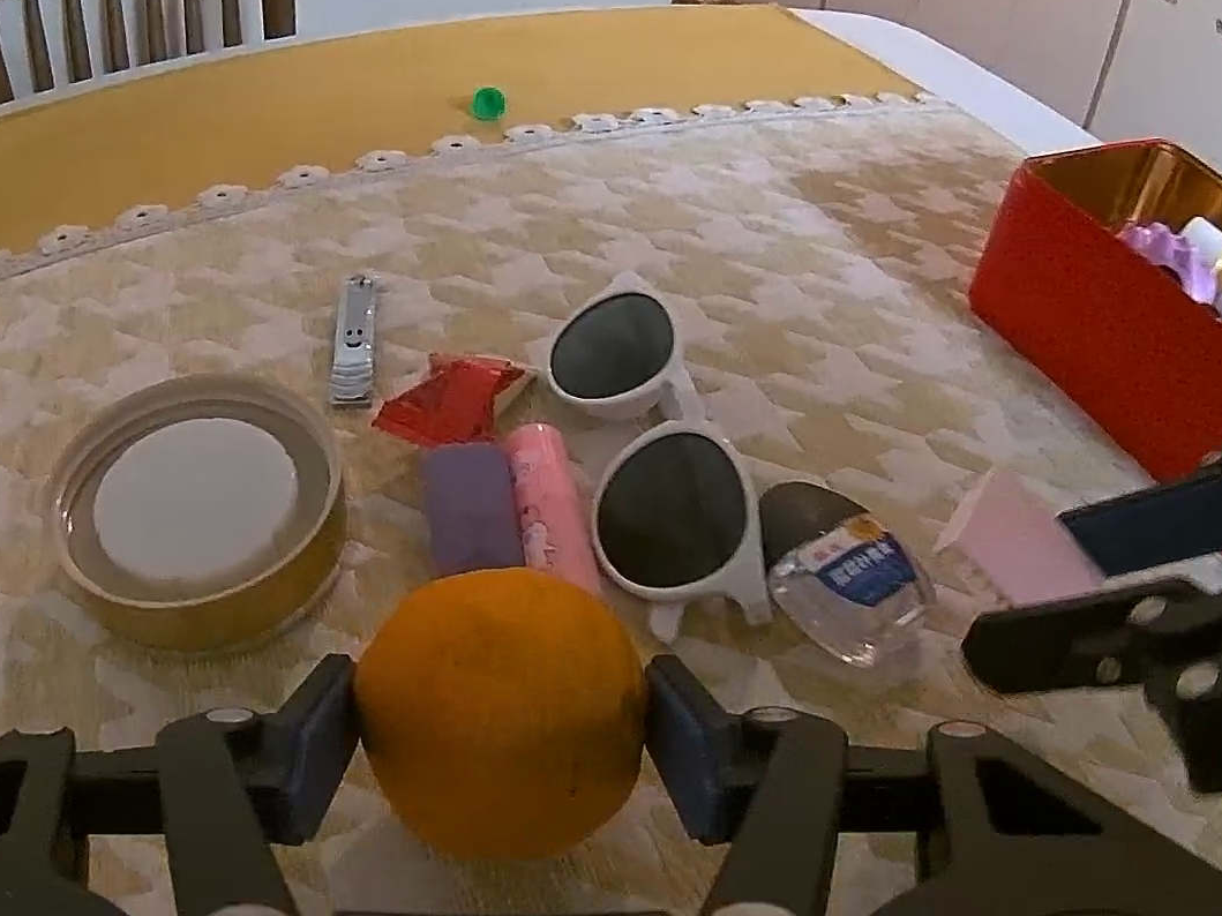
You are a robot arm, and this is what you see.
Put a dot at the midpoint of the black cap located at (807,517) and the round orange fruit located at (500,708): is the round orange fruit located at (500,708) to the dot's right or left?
Left
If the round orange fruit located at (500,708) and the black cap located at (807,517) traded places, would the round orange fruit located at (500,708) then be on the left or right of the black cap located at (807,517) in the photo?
Right
